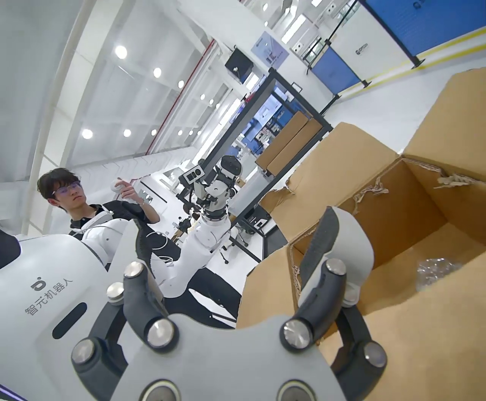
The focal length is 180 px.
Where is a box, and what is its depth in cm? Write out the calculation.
Location: (297, 121)
Endpoints: (259, 166), (303, 114)
Size in the image = sqrt((303 - 259)^2 + (166 - 114)^2) = 68 px
True size ≈ 30.8 cm
Distance from the camera = focal length * true size / size in the image = 180 * 30.8 / 68 = 81.5 cm
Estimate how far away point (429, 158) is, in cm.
21.0
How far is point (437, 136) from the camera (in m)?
0.21
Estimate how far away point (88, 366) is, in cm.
5.4
